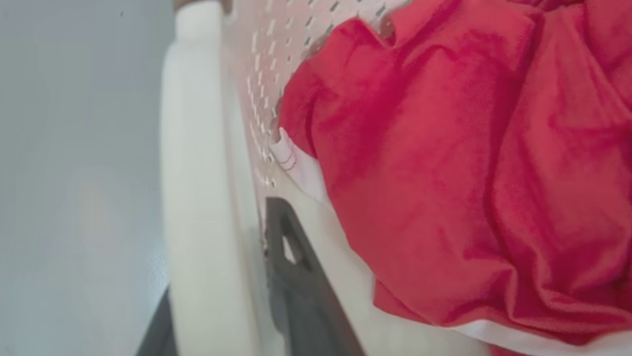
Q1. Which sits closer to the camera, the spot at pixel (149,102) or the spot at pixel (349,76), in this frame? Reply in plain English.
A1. Weighing the spot at pixel (149,102) against the spot at pixel (349,76) for camera distance, the nearer is the spot at pixel (349,76).

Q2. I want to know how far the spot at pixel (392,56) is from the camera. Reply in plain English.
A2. The distance between the lens and the spot at pixel (392,56) is 7.0 inches.

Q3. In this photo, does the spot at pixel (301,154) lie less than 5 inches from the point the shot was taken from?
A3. No.

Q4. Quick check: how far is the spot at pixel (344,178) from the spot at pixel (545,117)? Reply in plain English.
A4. The straight-line distance between the spot at pixel (344,178) and the spot at pixel (545,117) is 3.3 inches.

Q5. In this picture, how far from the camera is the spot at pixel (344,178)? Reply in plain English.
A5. Along the camera's viewing axis, the spot at pixel (344,178) is 7.3 inches out.

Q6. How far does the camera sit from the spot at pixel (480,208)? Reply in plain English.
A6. The distance from the camera to the spot at pixel (480,208) comes out to 7.4 inches.

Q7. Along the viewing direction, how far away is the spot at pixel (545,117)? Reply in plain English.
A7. The camera sees the spot at pixel (545,117) at a depth of 7.0 inches.

